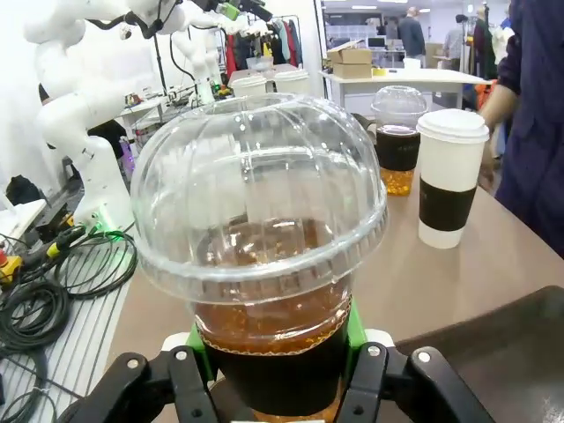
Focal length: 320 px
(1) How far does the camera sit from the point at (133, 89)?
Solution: 214.2 centimetres from the camera.
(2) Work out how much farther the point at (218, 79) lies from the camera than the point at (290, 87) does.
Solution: Something like 195.2 centimetres.
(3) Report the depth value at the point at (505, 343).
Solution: The depth is 24.3 centimetres.
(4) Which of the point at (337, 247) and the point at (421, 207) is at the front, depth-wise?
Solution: I'd say the point at (337, 247).
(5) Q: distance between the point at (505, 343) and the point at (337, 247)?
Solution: Roughly 28.5 centimetres in a straight line.
